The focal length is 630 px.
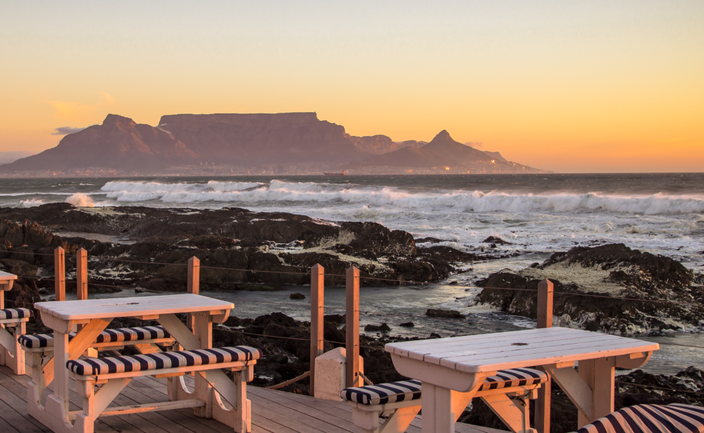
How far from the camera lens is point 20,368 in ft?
15.8

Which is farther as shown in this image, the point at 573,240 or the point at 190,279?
the point at 573,240

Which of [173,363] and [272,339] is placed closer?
[173,363]

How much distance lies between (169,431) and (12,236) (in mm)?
12870

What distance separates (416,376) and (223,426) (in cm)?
164

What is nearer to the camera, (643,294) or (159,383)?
(159,383)

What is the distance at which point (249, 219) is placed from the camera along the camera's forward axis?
73.4 feet

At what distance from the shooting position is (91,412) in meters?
3.22

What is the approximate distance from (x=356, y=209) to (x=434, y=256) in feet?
63.2

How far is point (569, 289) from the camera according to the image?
9625 millimetres

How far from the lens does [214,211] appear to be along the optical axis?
84.6 feet

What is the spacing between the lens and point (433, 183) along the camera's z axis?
228 ft

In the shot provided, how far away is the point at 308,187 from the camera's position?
47656mm

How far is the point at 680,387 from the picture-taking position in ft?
18.6

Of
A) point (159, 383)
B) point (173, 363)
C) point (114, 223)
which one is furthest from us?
point (114, 223)

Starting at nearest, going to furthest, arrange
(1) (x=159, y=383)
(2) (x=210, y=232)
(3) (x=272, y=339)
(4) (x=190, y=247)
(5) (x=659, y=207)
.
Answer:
(1) (x=159, y=383)
(3) (x=272, y=339)
(4) (x=190, y=247)
(2) (x=210, y=232)
(5) (x=659, y=207)

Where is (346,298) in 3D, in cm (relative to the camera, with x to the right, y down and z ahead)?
(-3, 52, 401)

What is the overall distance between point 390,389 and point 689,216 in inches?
1106

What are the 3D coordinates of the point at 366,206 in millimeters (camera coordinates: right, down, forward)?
(870, -587, 36938)

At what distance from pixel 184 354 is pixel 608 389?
6.82 feet

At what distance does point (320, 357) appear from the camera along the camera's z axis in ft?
14.0

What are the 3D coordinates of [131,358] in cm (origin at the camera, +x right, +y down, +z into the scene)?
(-113, 73, 323)

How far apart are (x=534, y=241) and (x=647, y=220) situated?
9306 millimetres
